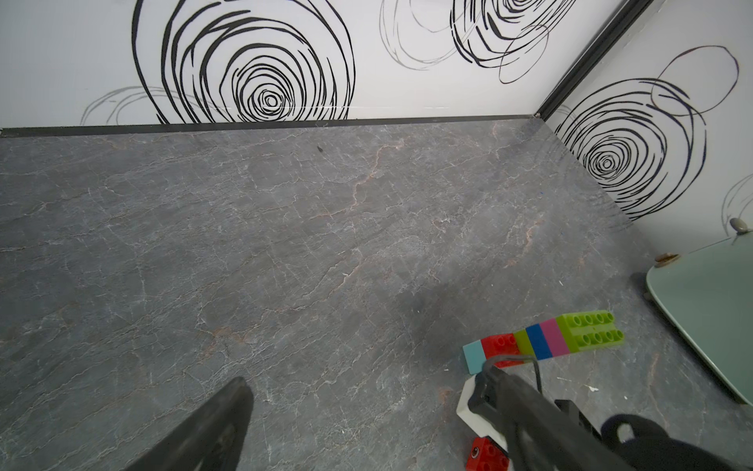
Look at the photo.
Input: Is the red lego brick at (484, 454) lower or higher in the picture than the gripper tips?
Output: lower
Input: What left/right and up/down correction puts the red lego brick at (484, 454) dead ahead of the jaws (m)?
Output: right by 0.114 metres / down by 0.221 metres
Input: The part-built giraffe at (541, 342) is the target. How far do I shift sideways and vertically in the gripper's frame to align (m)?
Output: right by 0.172 metres / down by 0.125 metres
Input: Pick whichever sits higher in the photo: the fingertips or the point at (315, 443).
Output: the fingertips
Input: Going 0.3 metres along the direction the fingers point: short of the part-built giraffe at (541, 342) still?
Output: no
